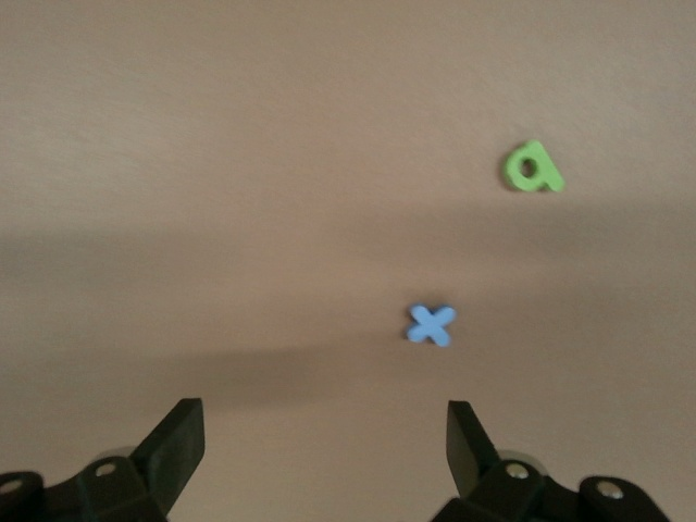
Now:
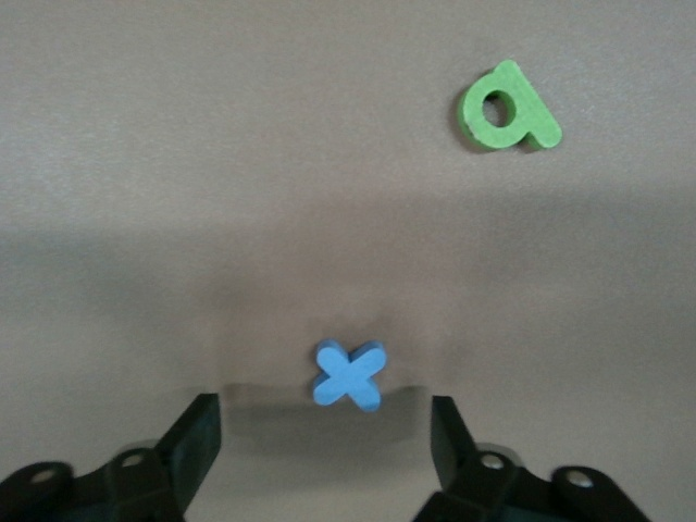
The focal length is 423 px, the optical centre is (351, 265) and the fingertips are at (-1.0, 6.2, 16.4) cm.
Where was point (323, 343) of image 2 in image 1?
[414, 303]
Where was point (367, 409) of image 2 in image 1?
[441, 345]
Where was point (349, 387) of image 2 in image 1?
[430, 331]
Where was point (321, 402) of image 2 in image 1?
[413, 340]
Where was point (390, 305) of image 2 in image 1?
[457, 281]
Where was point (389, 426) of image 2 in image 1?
[456, 358]
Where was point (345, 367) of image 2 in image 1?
[429, 318]
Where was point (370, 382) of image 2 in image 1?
[444, 328]
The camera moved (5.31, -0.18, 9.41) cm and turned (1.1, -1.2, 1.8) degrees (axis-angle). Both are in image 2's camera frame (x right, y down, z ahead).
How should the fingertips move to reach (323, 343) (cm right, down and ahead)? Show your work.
In image 1: (414, 303)
Lens distortion: small
With the camera's turn undone = (414, 303) rotated by (-1.1, 1.2, -1.8) degrees = (425, 309)
Shift in x = 425 - 323 = 102 px
Pixels from centre = 425 - 351 = 74 px
Depth = (focal length × move right - pixels from centre × move ahead) / shift = (423 × 5.31 - 74 × 9.41) / 102 = (2246.13 - 696.34) / 102 = 1549.79 / 102 = 15.2 cm
Right of the camera = (x - centre x) × depth / focal length = (323 - 351) × 15.2 / 423 = -1.0 cm
Down from the camera = (y - centre y) × depth / focal length = (343 - 265) × 15.2 / 423 = 2.8 cm
From the fingertips = (right, down, depth) - fingertips = (-1.0, 2.8, 15.2) - (-1.0, 6.2, 16.4) = (0.0, -3.4, -1.2) cm
Between the fingers? no
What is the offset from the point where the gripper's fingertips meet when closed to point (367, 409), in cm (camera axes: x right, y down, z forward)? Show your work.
In image 1: (441, 345)
Lens distortion: small
With the camera's turn undone = (441, 345) rotated by (-1.1, 1.2, -1.8) degrees = (453, 351)
Shift in x = 453 - 367 = 86 px
Pixels from centre = 453 - 351 = 102 px
Depth = (focal length × move right - pixels from centre × move ahead) / shift = (423 × 5.31 - 102 × 9.41) / 86 = (2246.13 - 959.82) / 86 = 1286.31 / 86 = 15.0 cm
Right of the camera = (x - centre x) × depth / focal length = (367 - 351) × 15.0 / 423 = 0.6 cm
Down from the camera = (y - centre y) × depth / focal length = (409 - 265) × 15.0 / 423 = 5.1 cm
From the fingertips = (right, down, depth) - fingertips = (0.6, 5.1, 15.0) - (-1.0, 6.2, 16.4) = (1.6, -1.1, -1.4) cm
Between the fingers? maybe
